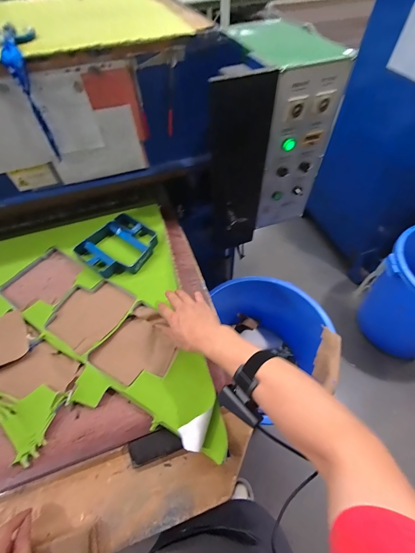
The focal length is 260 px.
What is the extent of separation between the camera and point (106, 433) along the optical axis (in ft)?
1.54

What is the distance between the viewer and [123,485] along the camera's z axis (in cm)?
44.6

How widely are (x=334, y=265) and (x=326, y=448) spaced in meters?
1.80

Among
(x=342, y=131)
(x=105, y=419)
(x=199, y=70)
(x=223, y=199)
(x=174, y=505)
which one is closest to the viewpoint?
(x=174, y=505)

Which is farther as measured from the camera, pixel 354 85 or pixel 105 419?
pixel 354 85

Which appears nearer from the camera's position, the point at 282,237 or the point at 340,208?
the point at 340,208

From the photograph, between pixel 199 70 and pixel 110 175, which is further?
pixel 110 175

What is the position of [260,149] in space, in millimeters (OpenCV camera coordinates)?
(137, -328, 658)

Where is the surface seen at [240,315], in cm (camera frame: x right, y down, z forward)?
(17.2, 20.0, 132.3)

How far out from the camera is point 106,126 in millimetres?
593

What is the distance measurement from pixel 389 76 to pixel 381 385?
1529 mm

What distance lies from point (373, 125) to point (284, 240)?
2.861 ft

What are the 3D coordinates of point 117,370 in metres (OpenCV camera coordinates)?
(-0.191, 0.199, 0.541)

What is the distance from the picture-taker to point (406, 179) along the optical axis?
1329mm

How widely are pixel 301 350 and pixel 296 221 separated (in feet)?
3.55

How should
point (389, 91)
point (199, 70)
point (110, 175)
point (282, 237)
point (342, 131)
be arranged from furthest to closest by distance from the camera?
point (282, 237), point (342, 131), point (389, 91), point (110, 175), point (199, 70)

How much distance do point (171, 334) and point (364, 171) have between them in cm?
156.1

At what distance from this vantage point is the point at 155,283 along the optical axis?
66.8 centimetres

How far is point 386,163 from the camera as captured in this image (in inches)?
53.72

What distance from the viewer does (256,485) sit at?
119.1 centimetres

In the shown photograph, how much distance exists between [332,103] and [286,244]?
142.5 centimetres

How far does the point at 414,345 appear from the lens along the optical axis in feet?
4.32

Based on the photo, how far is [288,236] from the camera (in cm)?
197.9
